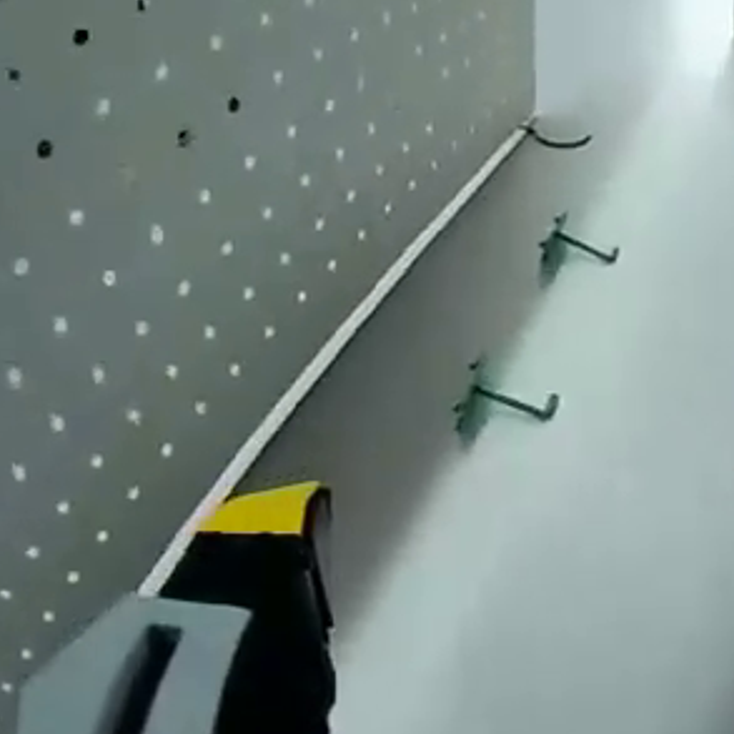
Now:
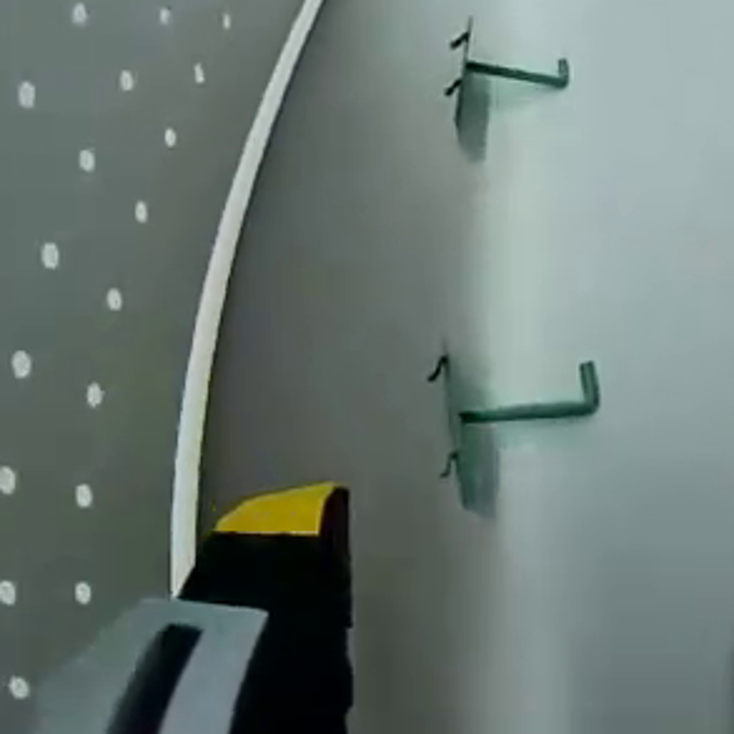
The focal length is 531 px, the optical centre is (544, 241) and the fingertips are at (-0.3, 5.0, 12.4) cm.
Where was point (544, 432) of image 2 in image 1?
[515, 417]
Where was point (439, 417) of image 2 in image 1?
[464, 387]
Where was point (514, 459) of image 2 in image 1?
[493, 424]
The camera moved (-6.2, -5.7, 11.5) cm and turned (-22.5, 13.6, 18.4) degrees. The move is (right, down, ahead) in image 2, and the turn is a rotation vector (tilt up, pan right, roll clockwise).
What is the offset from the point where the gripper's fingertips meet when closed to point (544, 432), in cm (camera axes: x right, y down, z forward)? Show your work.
In image 1: (515, 417)
Lens distortion: small
Corrected for the turn = (515, 417) rotated by (22.5, -13.6, -18.4) degrees = (414, 227)
Disparity in y = 227 − 432 = -205 px
Pixels from centre = 227 − 241 = -14 px
Depth = (focal length × move down − pixels from centre × move ahead) / disparity = (531 × (-5.7) − (-14) × 11.5) / (-205) = (-3026.7 − (-161)) / (-205) = -2865.7 / (-205) = 14.0 cm
Right of the camera ≈ 0.0 cm
Down from the camera ≈ 5.3 cm
Offset = (right, down, depth) − fingertips = (0.0, 5.3, 14.0) − (-0.3, 5.0, 12.4) = (0.3, 0.3, 1.6) cm
Would the fingertips close on that exact spot? no
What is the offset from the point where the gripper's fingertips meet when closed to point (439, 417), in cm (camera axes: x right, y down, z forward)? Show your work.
In image 1: (464, 387)
Lens distortion: small
Corrected for the turn = (464, 387) rotated by (22.5, -13.6, -18.4) degrees = (353, 218)
Disparity in y = 218 − 417 = -199 px
Pixels from centre = 218 − 241 = -23 px
Depth = (focal length × move down − pixels from centre × move ahead) / disparity = (531 × (-5.7) − (-23) × 11.5) / (-199) = (-3026.7 − (-264.5)) / (-199) = -2762.2 / (-199) = 13.9 cm
Right of the camera ≈ -2.9 cm
Down from the camera ≈ 4.9 cm
Offset = (right, down, depth) − fingertips = (-2.9, 4.9, 13.9) − (-0.3, 5.0, 12.4) = (-2.6, -0.1, 1.5) cm
Would the fingertips close on that exact spot? maybe
